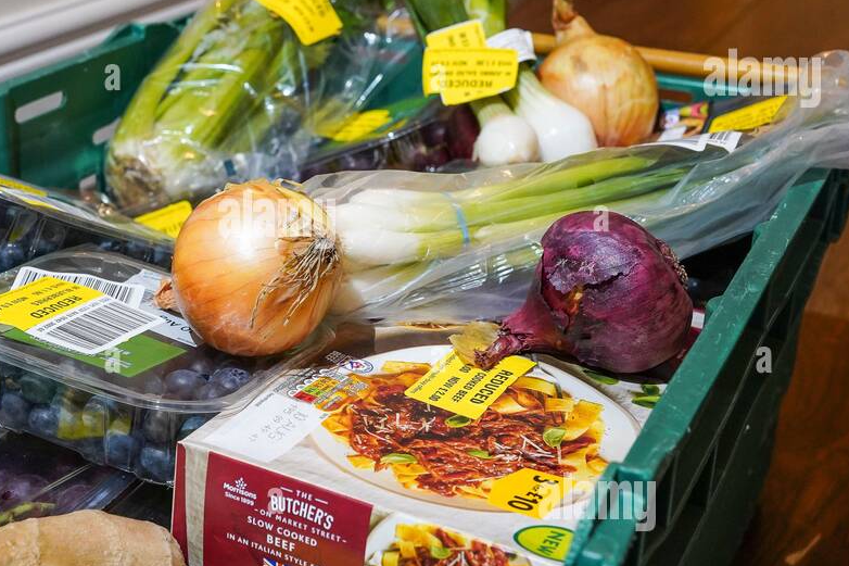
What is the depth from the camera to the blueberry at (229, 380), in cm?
73.1
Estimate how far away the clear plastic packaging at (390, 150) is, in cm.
112.0
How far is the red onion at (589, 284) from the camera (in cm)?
74.2
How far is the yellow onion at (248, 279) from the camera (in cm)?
73.2
